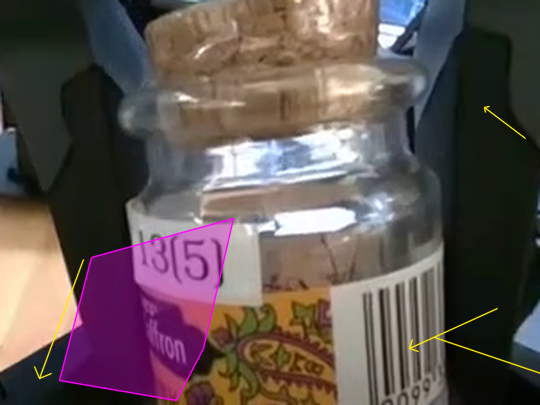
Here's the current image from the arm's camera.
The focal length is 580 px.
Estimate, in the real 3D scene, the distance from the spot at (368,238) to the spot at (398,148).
1.4 centimetres
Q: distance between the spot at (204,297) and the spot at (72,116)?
3.3 centimetres
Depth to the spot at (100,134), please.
7.9 centimetres
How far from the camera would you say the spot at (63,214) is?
8.0 centimetres
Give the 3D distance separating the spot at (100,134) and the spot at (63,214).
1.3 centimetres
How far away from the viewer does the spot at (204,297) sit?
6.7 centimetres
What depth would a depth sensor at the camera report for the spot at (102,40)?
8.2 centimetres
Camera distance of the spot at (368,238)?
6.5 centimetres
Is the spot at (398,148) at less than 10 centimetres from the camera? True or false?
True
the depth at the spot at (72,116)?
7.9 centimetres
